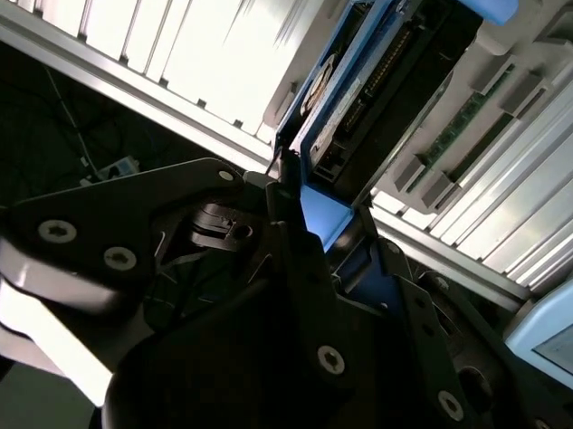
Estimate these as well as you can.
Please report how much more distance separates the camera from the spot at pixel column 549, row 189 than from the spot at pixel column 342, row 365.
Close to 30.7 cm.

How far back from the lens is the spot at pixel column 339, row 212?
Somewhere near 12.9 cm.

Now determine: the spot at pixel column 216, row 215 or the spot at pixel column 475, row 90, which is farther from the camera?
The spot at pixel column 475, row 90, it's more distant.

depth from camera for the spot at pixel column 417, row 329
I'd estimate 8.5 cm.

